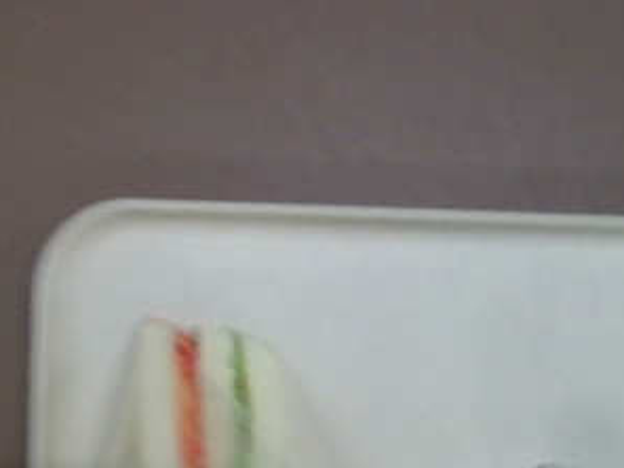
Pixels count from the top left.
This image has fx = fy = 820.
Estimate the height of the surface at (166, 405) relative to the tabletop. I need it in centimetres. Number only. 0.0
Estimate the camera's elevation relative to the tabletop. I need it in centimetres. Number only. 30.4
